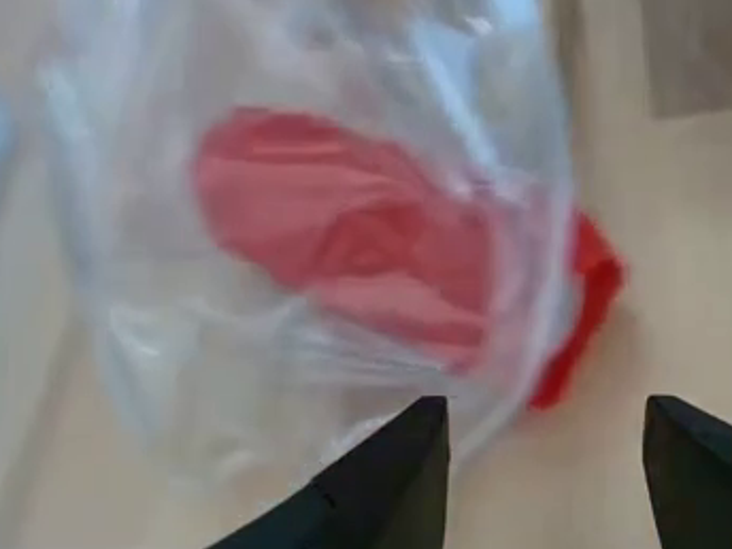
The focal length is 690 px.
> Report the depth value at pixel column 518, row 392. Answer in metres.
0.151 metres
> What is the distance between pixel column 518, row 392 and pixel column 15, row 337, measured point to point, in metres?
0.173 metres
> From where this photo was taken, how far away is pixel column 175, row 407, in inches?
7.9 inches
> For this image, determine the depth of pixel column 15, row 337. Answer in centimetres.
24.2 centimetres
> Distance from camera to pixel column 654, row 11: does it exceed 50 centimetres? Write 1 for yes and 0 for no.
0
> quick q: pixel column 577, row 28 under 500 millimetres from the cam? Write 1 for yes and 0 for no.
1
